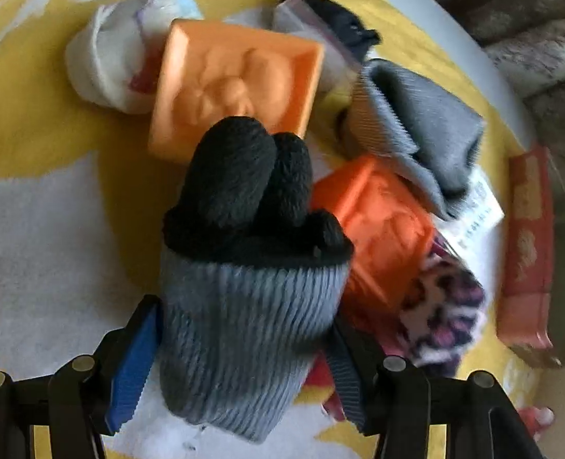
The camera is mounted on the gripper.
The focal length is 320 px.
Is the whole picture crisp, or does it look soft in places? It looks soft and blurry in places, with smeared detail.
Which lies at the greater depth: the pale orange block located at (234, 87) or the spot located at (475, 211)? The spot located at (475, 211).
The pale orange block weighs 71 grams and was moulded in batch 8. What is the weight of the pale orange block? The pale orange block weighs 71 grams.
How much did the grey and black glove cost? The photo can't tell us what the glove cost.
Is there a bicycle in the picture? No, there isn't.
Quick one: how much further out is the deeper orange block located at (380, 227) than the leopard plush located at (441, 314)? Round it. About 2 cm.
